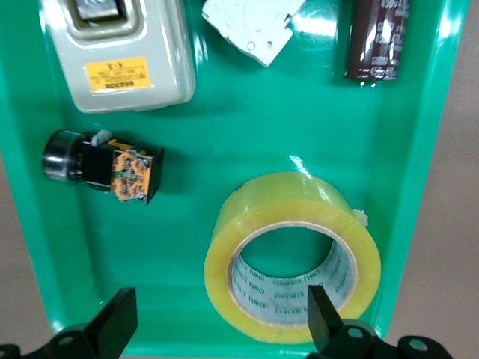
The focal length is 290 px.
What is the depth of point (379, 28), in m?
0.16
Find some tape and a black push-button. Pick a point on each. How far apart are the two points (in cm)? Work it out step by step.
Tape: at (288, 202), depth ≈ 16.7 cm
Black push-button: at (97, 164), depth ≈ 17.9 cm
Difference in the image plane ≈ 11.8 cm
Depth difference = 17.9 − 16.7 = 1.2 cm
Total distance = √(difference in the image plane² + depth difference²) = √(11.8² + 1.2²) = 11.9 cm
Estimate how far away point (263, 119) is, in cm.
19.3
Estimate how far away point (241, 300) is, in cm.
19.5
